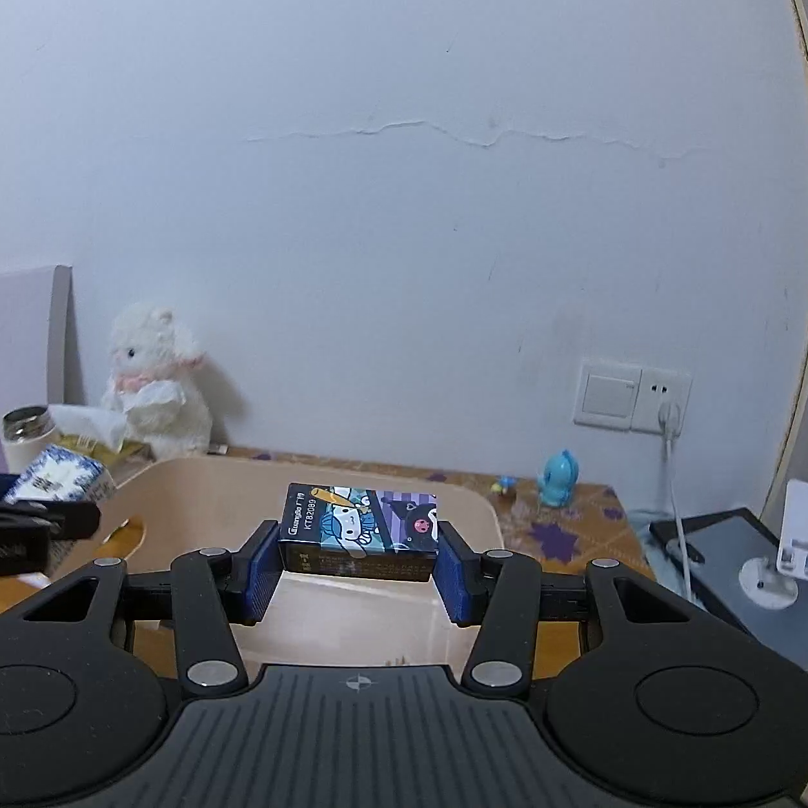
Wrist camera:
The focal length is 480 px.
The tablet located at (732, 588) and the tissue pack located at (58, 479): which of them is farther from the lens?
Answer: the tablet
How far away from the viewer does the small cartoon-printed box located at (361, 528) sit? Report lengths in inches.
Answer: approx. 5.2in
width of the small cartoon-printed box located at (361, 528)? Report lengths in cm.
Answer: approx. 2.6cm
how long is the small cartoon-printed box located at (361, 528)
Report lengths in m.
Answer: approx. 0.043m
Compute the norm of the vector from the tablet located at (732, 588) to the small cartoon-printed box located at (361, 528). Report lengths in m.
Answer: approx. 0.582m
